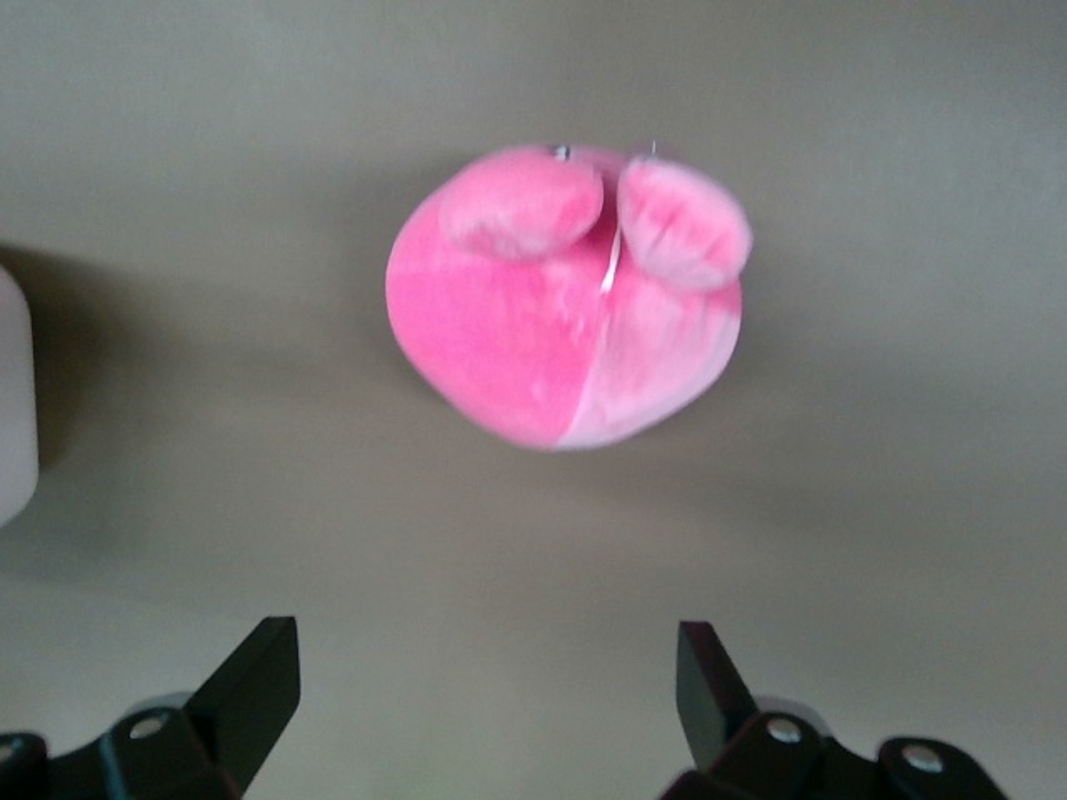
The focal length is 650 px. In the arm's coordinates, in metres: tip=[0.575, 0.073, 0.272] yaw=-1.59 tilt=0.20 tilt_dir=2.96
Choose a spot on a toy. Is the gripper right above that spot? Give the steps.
Toy: pixel (564, 287)
Spot straight below the gripper: (522, 427)
Offset right in the picture ≈ 0.020 m
Offset up in the picture ≈ 0.070 m
Picture right, in the arm's axes = (cos(yaw), sin(yaw)) = (cos(-1.59), sin(-1.59)) = (-0.019, -1.000)
Picture up, in the arm's axes = (-sin(yaw), cos(yaw)) = (1.000, -0.019)
Move = offset right * picture right + offset up * picture up = 0.020 * (-0.019, -1.000) + 0.070 * (1.000, -0.019) = (0.070, -0.021) m
Goal = tip + move = (0.575, 0.073) + (0.070, -0.021) = (0.645, 0.052) m
Length of the move = sqrt(0.070^2 + (-0.021)^2) = 0.073 m
Lined up (within 0.02 m)? 0.073 >= 0.02, so no
